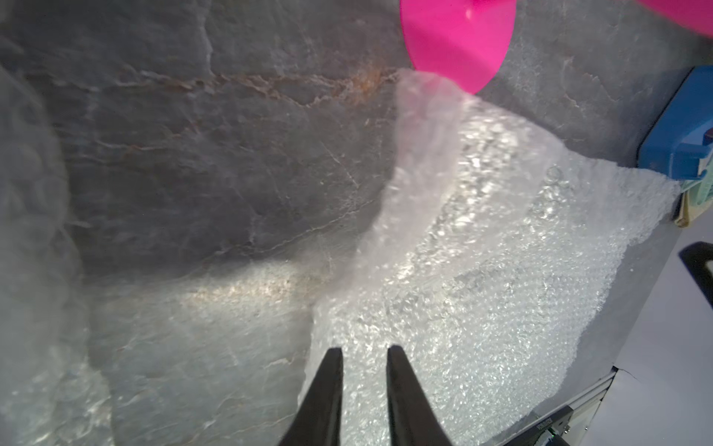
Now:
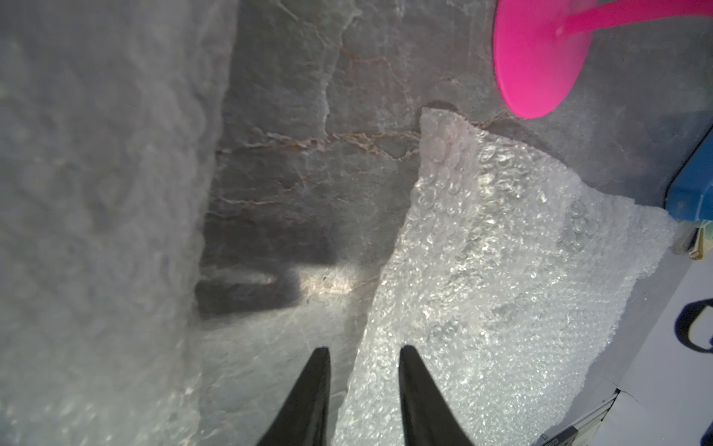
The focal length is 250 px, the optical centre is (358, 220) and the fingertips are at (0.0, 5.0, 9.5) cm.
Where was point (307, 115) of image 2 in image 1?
[187, 53]
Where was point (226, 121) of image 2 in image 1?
[88, 56]
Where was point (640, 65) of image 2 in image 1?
[584, 13]
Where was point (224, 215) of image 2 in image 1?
[104, 160]
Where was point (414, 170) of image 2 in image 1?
[329, 118]
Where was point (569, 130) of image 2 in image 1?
[508, 81]
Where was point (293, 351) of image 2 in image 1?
[215, 313]
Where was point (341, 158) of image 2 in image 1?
[236, 102]
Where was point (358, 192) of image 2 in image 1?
[263, 141]
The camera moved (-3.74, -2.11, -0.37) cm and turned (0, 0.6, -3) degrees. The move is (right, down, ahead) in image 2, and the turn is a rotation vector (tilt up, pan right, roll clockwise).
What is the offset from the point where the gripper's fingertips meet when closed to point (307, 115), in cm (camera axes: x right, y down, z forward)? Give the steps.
Same point in image 1: (187, 53)
Lens distortion: small
Without the rotation = (187, 53) rotated by (0, -0.6, 3) degrees = (192, 43)
Parallax in x = 192 - 307 = -115 px
Pixels from centre = 192 - 358 = -166 px
Depth = (focal length * move right - pixels from centre * move ahead) / parallax = (250 * (-3.74) - (-166) * (-0.37)) / (-115) = (-935 - 61.42) / (-115) = -996.42 / (-115) = 8.7 cm
Right of the camera ≈ -1.8 cm
Down from the camera ≈ -3.4 cm
Offset = (right, down, depth) - fingertips = (-1.8, -3.4, 8.7) - (0.0, 5.0, 9.5) = (-1.8, -8.4, -0.8) cm
Between the fingers? no
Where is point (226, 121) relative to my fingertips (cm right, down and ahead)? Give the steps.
Same point in image 1: (88, 56)
Lens distortion: small
Without the rotation = (88, 56) rotated by (0, -0.6, 3) degrees = (91, 40)
Parallax in x = 91 - 226 = -135 px
Pixels from centre = 91 - 358 = -267 px
Depth = (focal length * move right - pixels from centre * move ahead) / parallax = (250 * (-3.74) - (-267) * (-0.37)) / (-135) = (-935 - 98.79) / (-135) = -1033.79 / (-135) = 7.7 cm
Right of the camera ≈ -4.0 cm
Down from the camera ≈ -2.8 cm
Offset = (right, down, depth) - fingertips = (-4.0, -2.8, 7.7) - (0.0, 5.0, 9.5) = (-4.0, -7.8, -1.8) cm
Between the fingers? no
